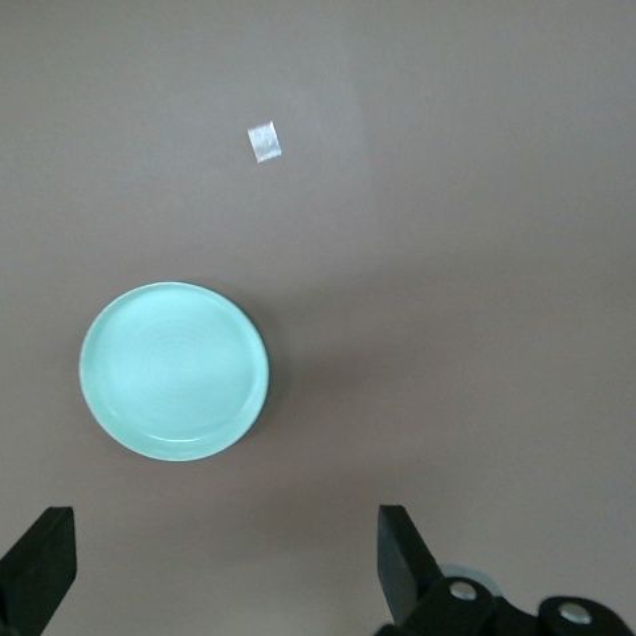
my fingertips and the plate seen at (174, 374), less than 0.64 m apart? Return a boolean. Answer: True
